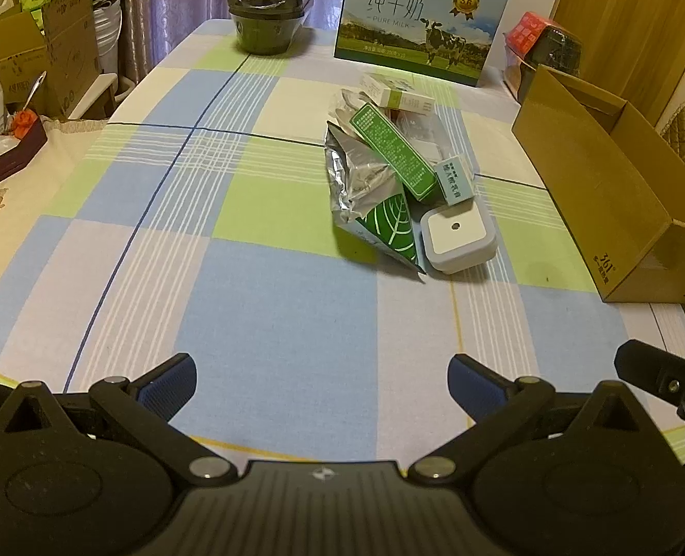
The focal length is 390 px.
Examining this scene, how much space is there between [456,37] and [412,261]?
0.480 meters

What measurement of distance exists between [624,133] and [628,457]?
2.265 feet

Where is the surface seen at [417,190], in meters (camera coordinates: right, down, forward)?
(0.071, -0.082, 0.355)

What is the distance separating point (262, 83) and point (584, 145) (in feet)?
1.476

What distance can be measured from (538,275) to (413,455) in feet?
0.770

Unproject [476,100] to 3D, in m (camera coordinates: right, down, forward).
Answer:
(0.240, -0.311, 0.602)

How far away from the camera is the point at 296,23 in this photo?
0.537 meters

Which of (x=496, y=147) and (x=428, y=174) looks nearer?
(x=428, y=174)

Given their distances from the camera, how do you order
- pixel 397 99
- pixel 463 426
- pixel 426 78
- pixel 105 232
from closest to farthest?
1. pixel 463 426
2. pixel 105 232
3. pixel 397 99
4. pixel 426 78

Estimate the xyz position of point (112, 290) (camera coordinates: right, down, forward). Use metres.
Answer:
(-0.184, 0.011, 0.270)

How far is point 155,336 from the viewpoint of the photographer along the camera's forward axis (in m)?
0.256

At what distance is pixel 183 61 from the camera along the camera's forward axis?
523 millimetres

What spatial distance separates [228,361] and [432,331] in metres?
0.159

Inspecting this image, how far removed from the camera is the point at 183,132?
0.410 meters

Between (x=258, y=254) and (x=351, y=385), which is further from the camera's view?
(x=258, y=254)

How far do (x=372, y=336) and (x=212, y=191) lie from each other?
0.685 ft

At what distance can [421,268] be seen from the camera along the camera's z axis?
332mm

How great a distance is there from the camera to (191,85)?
47.9 centimetres

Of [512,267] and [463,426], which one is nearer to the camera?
[463,426]

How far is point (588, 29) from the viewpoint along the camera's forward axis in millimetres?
625

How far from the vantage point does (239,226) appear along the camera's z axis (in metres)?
0.337

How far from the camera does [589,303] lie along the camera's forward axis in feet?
1.168

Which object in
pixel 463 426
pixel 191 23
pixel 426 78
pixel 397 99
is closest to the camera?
pixel 463 426
